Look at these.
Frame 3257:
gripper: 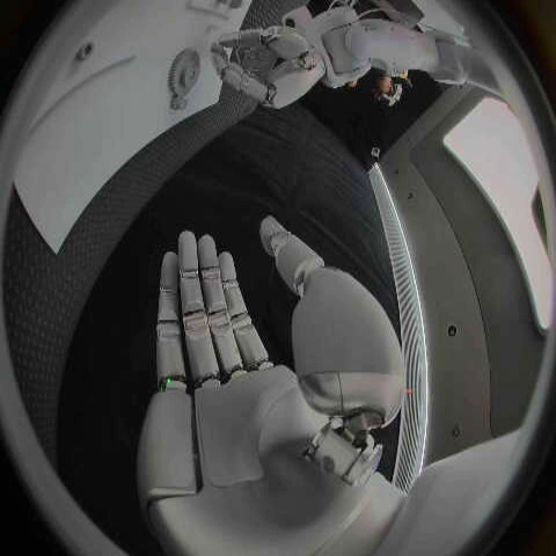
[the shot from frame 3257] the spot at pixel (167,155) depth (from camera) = 21.6 cm
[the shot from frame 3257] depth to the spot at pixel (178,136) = 21.7 cm
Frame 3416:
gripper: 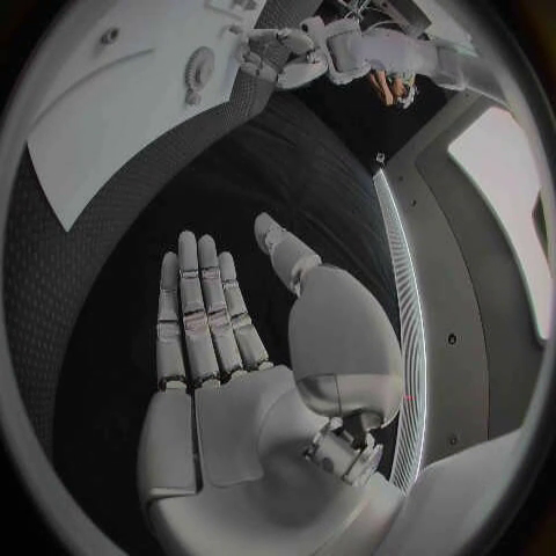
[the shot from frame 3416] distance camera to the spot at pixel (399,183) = 193.0 cm
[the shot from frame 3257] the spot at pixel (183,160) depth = 28.4 cm
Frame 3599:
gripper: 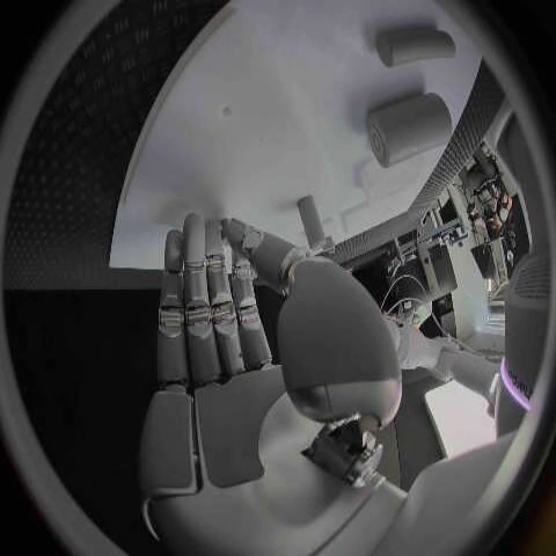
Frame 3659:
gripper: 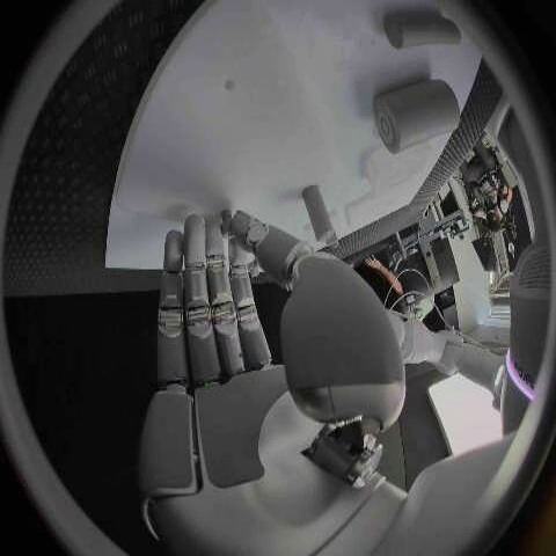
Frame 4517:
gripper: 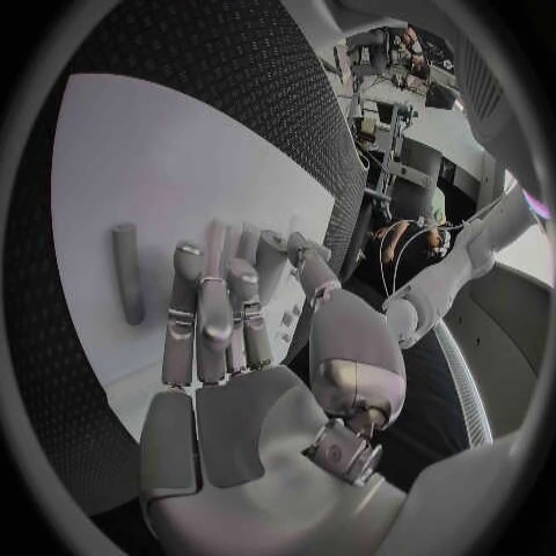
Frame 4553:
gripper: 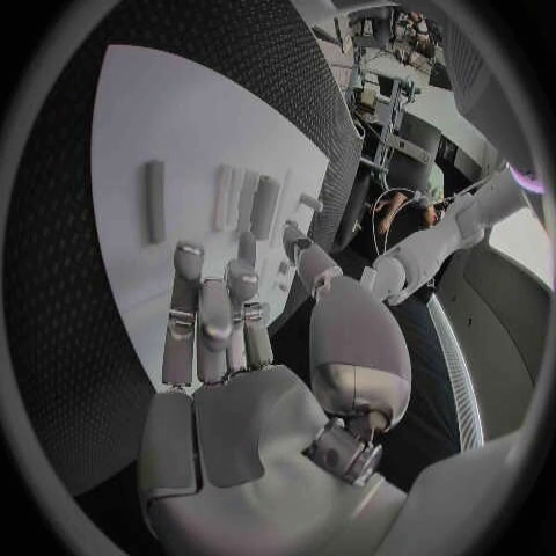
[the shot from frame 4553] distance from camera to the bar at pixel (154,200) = 8.8 cm
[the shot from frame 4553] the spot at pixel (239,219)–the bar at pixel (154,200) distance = 10.4 cm
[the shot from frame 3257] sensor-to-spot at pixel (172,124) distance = 18.0 cm
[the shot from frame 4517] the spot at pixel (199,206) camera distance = 10.2 cm
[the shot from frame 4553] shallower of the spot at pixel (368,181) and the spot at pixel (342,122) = the spot at pixel (342,122)
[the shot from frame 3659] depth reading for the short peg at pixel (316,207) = 11.9 cm
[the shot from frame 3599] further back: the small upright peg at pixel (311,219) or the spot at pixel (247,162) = the small upright peg at pixel (311,219)
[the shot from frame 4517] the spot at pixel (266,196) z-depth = 15.2 cm
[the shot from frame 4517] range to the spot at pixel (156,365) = 11.2 cm
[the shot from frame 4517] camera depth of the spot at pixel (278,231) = 18.8 cm
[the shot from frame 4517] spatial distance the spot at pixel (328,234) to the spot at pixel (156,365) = 37.2 cm
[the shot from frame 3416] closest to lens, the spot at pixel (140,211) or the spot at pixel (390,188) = the spot at pixel (140,211)
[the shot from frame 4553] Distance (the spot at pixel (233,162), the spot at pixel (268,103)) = 7.3 cm
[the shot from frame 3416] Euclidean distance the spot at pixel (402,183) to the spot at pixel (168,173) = 300.9 cm
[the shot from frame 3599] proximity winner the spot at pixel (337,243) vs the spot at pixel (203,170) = the spot at pixel (203,170)
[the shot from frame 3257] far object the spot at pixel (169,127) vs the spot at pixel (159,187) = the spot at pixel (159,187)
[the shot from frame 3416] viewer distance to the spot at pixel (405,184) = 176.9 cm
